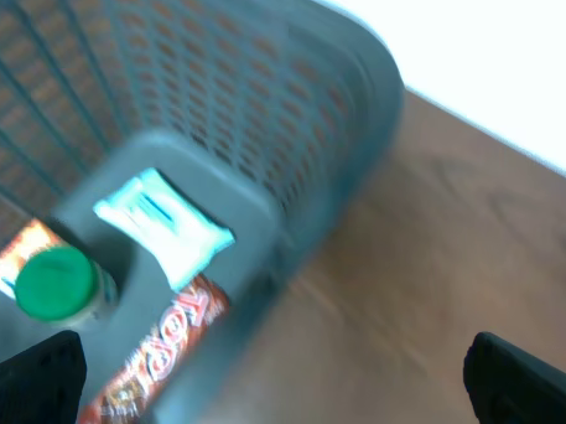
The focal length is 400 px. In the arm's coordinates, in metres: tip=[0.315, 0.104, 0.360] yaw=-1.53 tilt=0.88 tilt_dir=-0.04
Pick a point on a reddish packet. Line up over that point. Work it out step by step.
Reddish packet: at (113, 412)
Going straight down, the gripper lands at: (237, 381)
Gap right in the picture: about -0.115 m
Gap up in the picture: about -0.029 m
Picture right, in the arm's axes = (cos(yaw), sin(yaw)) = (cos(-1.53), sin(-1.53)) = (0.041, -0.999)
Picture up, in the arm's axes = (-sin(yaw), cos(yaw)) = (0.999, 0.041)
Move = gap right * picture right + gap up * picture up = -0.115 * (0.041, -0.999) + (-0.029) * (0.999, 0.041) = (-0.034, 0.114) m
New position = tip + move = (0.315, 0.104) + (-0.034, 0.114) = (0.281, 0.218) m
Length of the move = sqrt((-0.034)^2 + 0.114^2) = 0.119 m
Lined up before the move (within 0.02 m)? 0.119 >= 0.02, so no
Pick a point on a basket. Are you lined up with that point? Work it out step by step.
Basket: at (36, 79)
Going straight down, the gripper lands at: (237, 381)
Gap right in the picture: about -0.186 m
Gap up in the picture: about 0.234 m
Picture right, in the arm's axes = (cos(yaw), sin(yaw)) = (cos(-1.53), sin(-1.53)) = (0.041, -0.999)
Picture up, in the arm's axes = (-sin(yaw), cos(yaw)) = (0.999, 0.041)
Move = gap right * picture right + gap up * picture up = -0.186 * (0.041, -0.999) + 0.234 * (0.999, 0.041) = (0.226, 0.195) m
New position = tip + move = (0.315, 0.104) + (0.226, 0.195) = (0.541, 0.299) m
Length of the move = sqrt(0.226^2 + 0.195^2) = 0.298 m
Lined up (within 0.02 m)? 0.298 >= 0.02, so no
